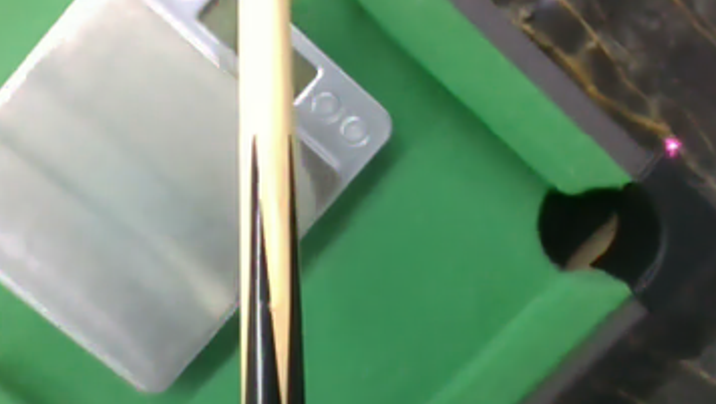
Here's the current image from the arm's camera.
> I'd like to know the distance between the surface at 15,71 and the flat silver pocket scale at 123,165. Give it in inches. Tell me briefly.
Estimated: 1.9 inches.
> Quick one: depth of the surface at 421,181 (inches)? Tell me briefly.
12.3 inches or so.
> Depth to the surface at 15,71, please. Give it in inches. Tell me briefly.
Somewhere near 11.5 inches.
> Where along the depth axis is the flat silver pocket scale at 123,165, counting from the camera (inches)? Answer in a sentence.
It's roughly 11.3 inches from the lens.
> Length of the straight line joining the surface at 383,276 and the surface at 87,21 (inches)? Tell me briefly.
Close to 5.1 inches.
> Depth reading at the surface at 316,31 (inches)? Answer in a sentence.
The camera is 11.8 inches from the surface at 316,31.
> Does the gap between the lens and the surface at 87,21 exceed 30 inches? (yes/no)
no
> Work out how far the surface at 383,276 is from the camera's viewpoint. Give it in inches. Tell me briefly.
About 12.5 inches from the camera.
